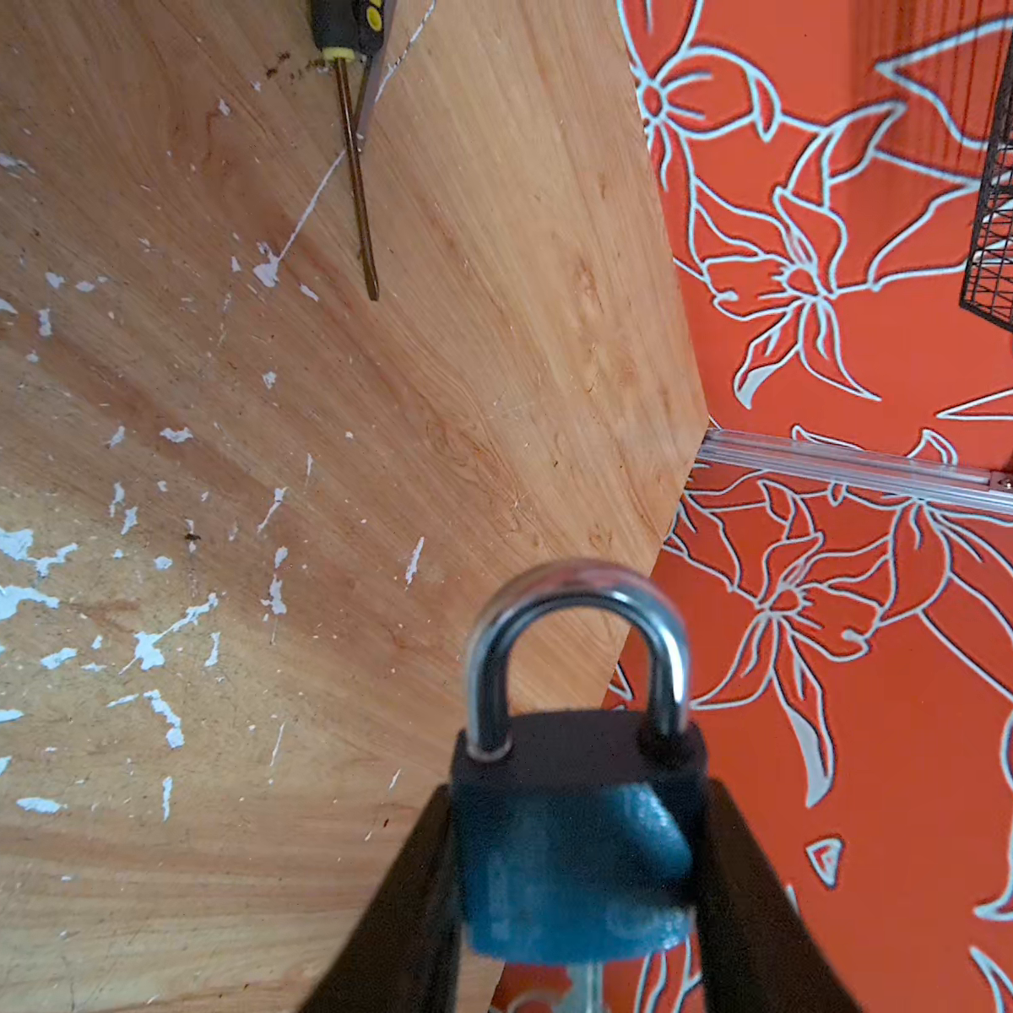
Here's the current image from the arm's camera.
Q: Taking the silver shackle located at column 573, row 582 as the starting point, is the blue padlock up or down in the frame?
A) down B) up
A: A
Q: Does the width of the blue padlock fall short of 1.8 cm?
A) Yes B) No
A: B
